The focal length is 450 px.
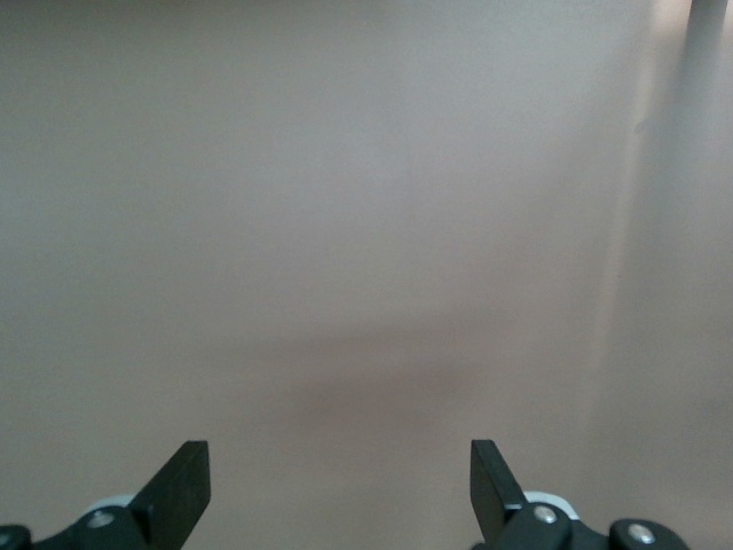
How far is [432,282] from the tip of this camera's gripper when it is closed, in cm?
44.6

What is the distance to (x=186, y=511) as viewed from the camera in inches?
5.17

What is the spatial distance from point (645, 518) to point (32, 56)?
1.04 m

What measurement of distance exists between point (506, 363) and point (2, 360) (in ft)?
2.28

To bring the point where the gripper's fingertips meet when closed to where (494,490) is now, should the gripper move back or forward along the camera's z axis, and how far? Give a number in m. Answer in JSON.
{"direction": "back", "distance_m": 0.045}

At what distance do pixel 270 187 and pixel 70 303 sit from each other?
31.7 cm

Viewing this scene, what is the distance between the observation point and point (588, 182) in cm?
58.2

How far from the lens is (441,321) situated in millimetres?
603

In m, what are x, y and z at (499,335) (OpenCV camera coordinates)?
(0.177, 0.075, 0.606)

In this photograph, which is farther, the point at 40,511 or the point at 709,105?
the point at 40,511

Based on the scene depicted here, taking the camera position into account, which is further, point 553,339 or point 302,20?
point 553,339

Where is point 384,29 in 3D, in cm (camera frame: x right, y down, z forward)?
(1.8, -31.7, 55.8)

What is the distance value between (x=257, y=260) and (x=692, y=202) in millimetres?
585

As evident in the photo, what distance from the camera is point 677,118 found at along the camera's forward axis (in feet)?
1.88

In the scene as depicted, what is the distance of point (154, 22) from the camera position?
21.86 inches

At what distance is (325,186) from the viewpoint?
58.1cm

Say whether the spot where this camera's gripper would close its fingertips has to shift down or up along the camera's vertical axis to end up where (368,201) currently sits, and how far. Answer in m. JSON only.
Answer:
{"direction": "up", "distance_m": 0.166}

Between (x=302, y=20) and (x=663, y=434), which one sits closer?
(x=302, y=20)

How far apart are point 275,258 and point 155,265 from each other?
162mm

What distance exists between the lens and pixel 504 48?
1.841 ft

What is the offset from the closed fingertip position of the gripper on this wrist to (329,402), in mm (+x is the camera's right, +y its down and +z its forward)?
(-46, 108, 452)

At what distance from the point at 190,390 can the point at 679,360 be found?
68.1 cm

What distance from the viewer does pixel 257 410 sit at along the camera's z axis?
2.024 ft

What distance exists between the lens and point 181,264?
1.943 feet

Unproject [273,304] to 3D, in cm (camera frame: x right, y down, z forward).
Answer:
(-13.1, 3.3, 59.9)
